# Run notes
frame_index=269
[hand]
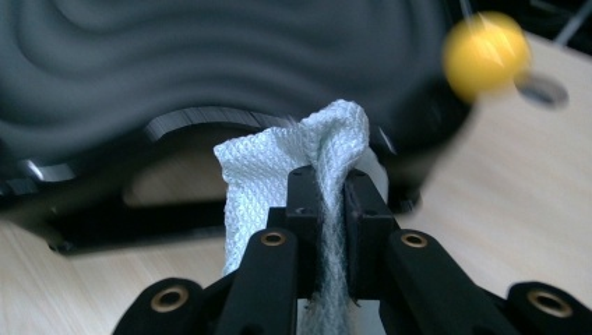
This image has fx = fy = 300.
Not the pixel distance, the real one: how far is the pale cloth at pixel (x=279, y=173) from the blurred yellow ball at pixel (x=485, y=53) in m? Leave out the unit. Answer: 0.097
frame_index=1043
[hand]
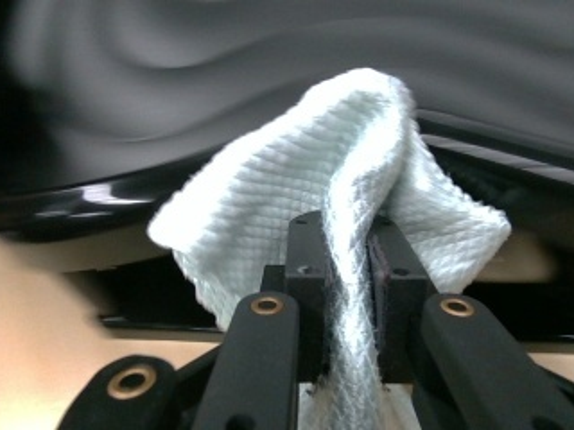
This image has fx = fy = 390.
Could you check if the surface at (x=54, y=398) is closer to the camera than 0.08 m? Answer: No
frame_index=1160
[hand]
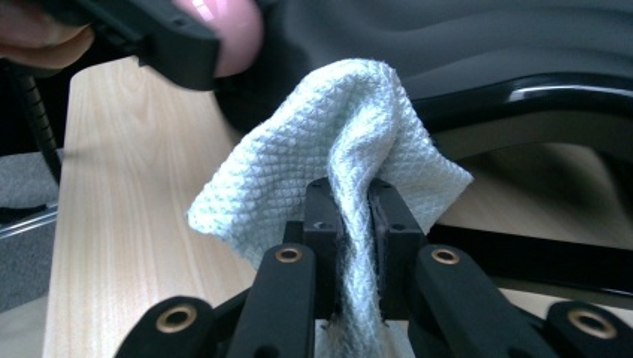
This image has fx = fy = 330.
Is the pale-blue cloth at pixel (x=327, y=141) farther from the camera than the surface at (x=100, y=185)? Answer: No
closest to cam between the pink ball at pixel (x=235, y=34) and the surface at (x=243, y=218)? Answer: surface at (x=243, y=218)
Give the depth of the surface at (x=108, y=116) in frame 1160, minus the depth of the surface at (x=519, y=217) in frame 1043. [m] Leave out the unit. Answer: 0.195
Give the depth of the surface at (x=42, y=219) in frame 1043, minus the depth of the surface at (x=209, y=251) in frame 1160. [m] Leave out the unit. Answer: -0.070
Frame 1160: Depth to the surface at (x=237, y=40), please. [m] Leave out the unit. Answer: 0.130
